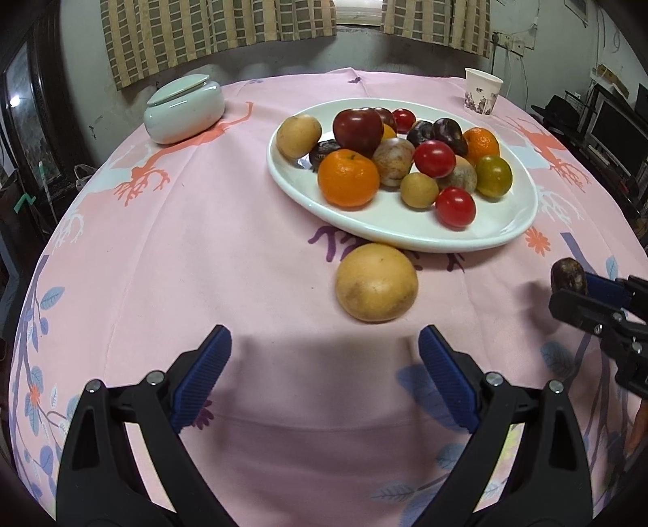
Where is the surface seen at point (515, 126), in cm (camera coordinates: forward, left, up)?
(31.3, -36.0, 24.6)

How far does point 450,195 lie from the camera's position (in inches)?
6.03

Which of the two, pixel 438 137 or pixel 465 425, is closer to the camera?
pixel 465 425

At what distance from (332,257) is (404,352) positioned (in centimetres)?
7.6

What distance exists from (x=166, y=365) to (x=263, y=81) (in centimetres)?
56.3

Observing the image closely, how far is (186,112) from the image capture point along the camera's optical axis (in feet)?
0.890

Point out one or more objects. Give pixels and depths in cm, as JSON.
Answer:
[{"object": "yellow fruit", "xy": [377, 282], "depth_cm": 12.0}, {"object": "lidded pale dish", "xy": [184, 109], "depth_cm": 26.6}]

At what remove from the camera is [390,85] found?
1.239 feet

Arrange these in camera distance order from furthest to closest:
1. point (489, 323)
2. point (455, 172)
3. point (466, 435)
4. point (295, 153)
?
point (295, 153), point (455, 172), point (489, 323), point (466, 435)

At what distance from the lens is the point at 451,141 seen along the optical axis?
0.183 m

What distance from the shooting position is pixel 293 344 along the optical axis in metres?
0.132

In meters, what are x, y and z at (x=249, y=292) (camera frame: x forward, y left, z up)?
(0.152, 0.047, -0.022)

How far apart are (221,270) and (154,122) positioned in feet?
0.956

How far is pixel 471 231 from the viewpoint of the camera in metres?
0.165

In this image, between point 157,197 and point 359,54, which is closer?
point 157,197

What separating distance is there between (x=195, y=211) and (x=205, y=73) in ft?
3.112

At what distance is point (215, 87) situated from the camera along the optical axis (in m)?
0.294

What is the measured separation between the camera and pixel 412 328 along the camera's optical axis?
13.3 centimetres
